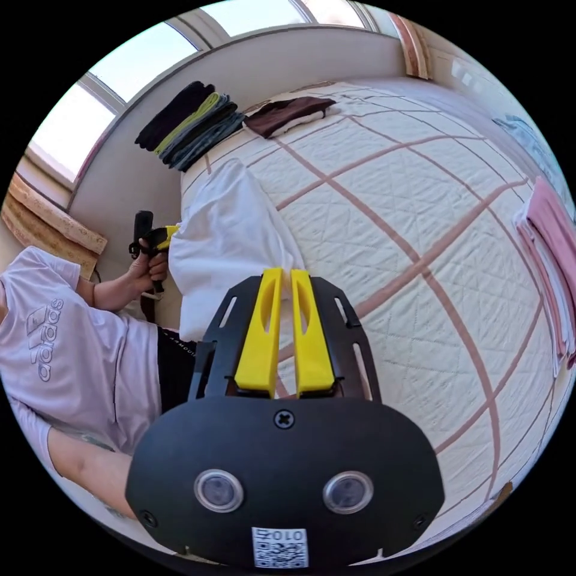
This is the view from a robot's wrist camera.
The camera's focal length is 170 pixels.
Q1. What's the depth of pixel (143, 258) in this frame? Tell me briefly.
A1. Estimated at 27.2 cm.

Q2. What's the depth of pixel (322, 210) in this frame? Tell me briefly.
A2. Estimated at 20.4 cm.

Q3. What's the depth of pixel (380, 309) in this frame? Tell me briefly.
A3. Estimated at 14.9 cm.

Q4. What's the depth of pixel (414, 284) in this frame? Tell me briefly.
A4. Estimated at 14.3 cm.

